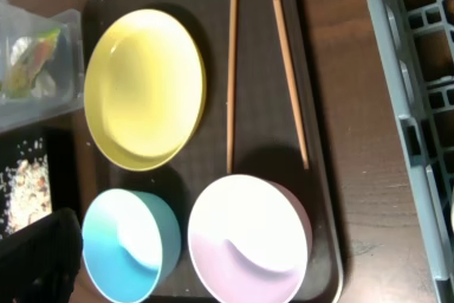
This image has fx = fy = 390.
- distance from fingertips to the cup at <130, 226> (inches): 15.9
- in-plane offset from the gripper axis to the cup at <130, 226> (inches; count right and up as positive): -6.2, -9.9
